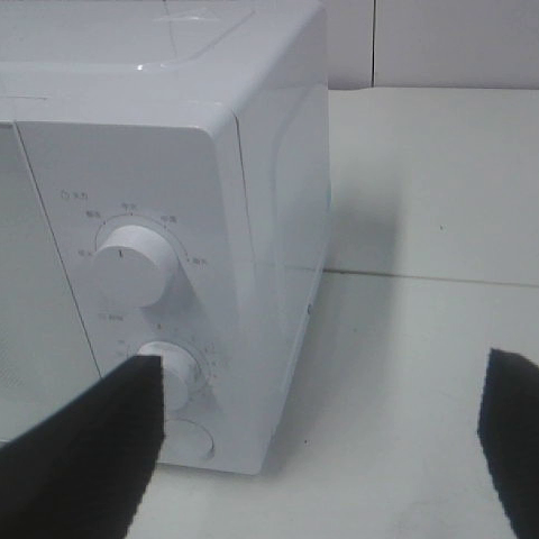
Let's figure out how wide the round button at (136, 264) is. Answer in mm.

around 36 mm

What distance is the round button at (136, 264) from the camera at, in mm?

around 266 mm

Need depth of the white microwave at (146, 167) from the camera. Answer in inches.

around 10.1 in

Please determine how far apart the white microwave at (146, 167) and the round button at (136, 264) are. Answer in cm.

around 4.6 cm

